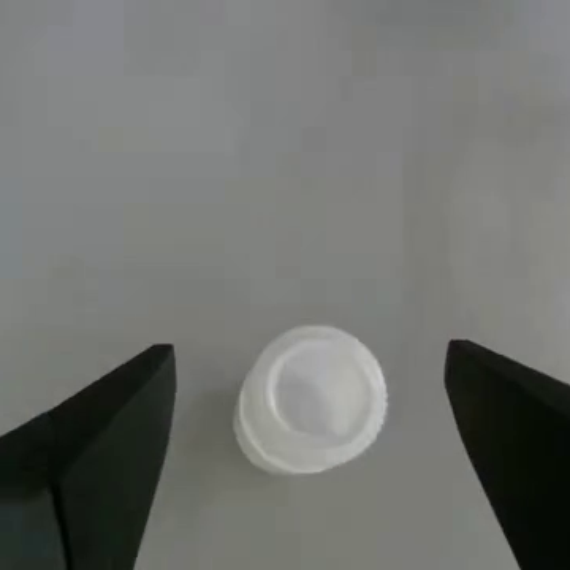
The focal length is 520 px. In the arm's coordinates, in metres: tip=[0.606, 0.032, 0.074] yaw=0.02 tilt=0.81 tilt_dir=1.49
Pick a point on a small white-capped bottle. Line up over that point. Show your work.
Small white-capped bottle: pixel (311, 399)
Going straight down, the gripper lands at: (321, 367)
Error right in the picture ≈ -0.003 m
Error up in the picture ≈ -0.007 m
Picture right, in the arm's axes = (cos(yaw), sin(yaw)) = (cos(0.02), sin(0.02)) = (1.000, 0.020)
Picture up, in the arm's axes = (-sin(yaw), cos(yaw)) = (-0.020, 1.000)
Move = error right * picture right + error up * picture up = -0.003 * (1.000, 0.020) + (-0.007) * (-0.020, 1.000) = (-0.003, -0.007) m
Goal = tip + move = (0.606, 0.032) + (-0.003, -0.007) = (0.603, 0.025) m
Distance to move = sqrt((-0.003)^2 + (-0.007)^2) = 0.008 m
Lined up before moving (within 0.02 m)? 0.008 < 0.02, so yes
